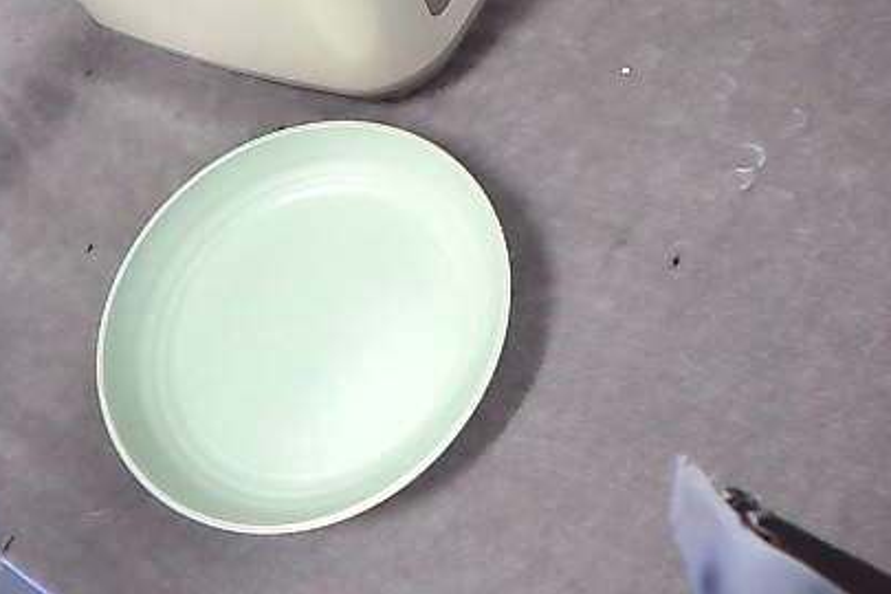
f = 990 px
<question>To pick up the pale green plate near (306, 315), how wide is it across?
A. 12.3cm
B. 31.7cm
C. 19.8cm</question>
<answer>C</answer>
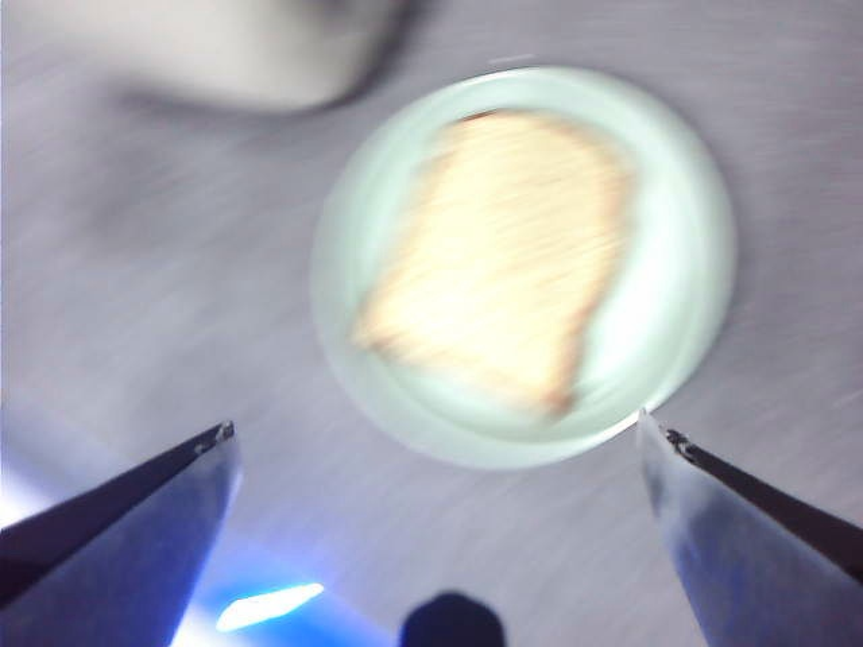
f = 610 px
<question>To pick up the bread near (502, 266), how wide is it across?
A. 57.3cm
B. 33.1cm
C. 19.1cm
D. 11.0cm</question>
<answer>D</answer>
